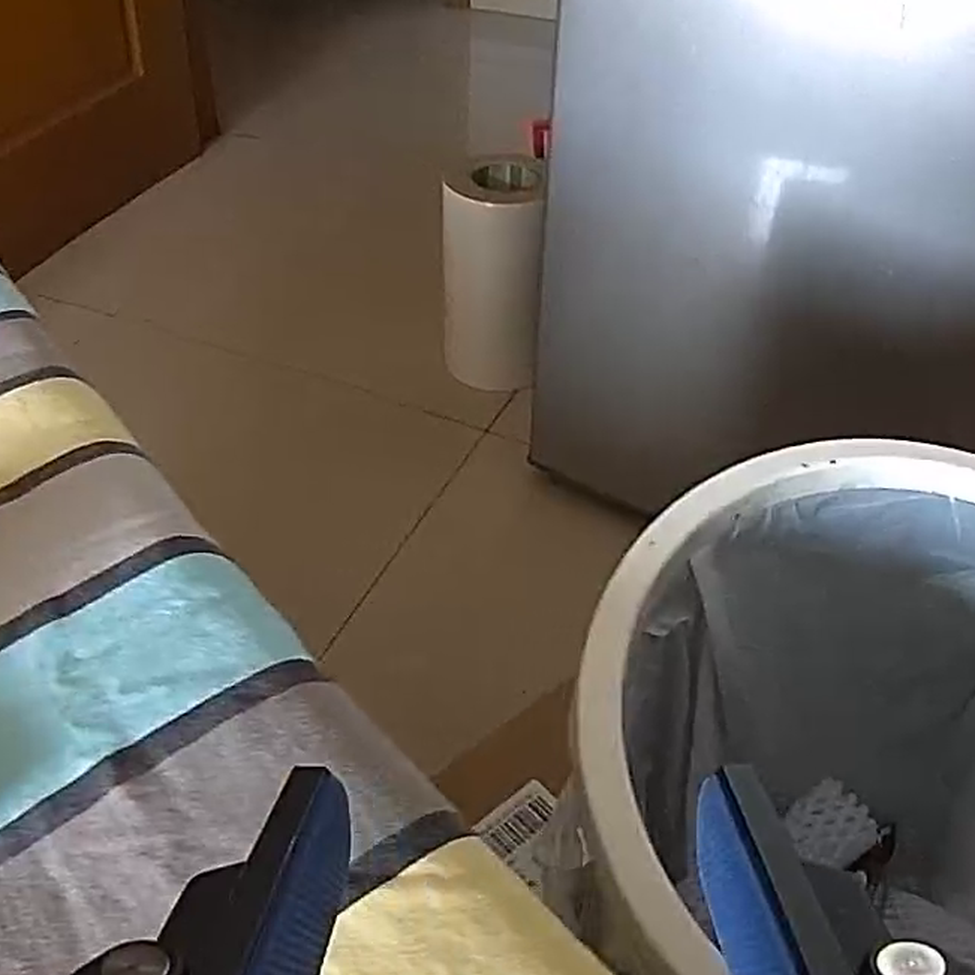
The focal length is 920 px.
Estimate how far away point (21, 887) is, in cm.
16.1
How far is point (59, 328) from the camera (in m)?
1.14
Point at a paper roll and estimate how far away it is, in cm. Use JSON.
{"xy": [486, 201], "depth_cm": 89.0}
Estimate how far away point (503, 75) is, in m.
1.86
